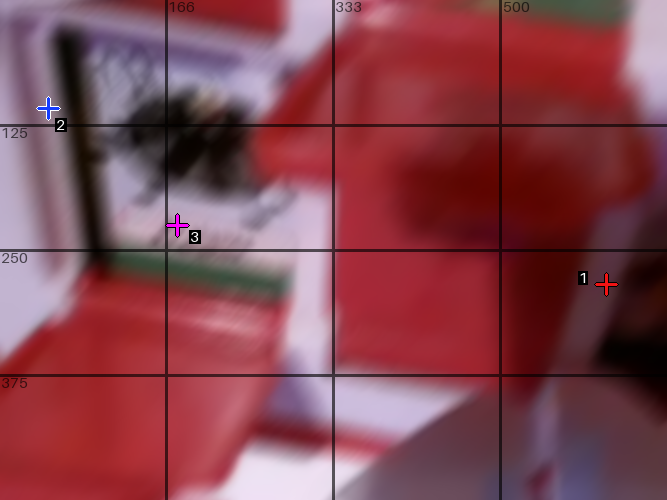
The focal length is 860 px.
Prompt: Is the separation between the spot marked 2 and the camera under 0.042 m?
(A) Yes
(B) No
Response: B

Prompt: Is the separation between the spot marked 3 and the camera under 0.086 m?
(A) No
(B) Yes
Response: A

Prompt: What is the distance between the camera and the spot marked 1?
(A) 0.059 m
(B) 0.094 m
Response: B

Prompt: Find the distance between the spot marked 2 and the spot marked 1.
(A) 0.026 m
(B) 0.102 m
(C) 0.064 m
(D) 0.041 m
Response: C

